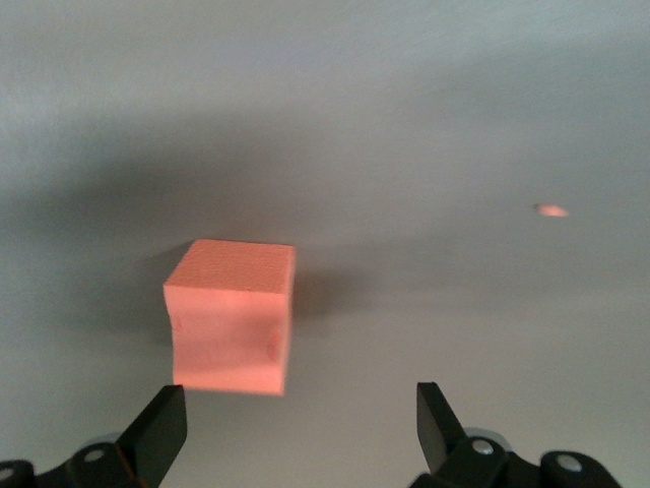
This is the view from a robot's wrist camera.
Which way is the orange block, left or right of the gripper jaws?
left
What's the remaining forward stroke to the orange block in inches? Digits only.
1.0
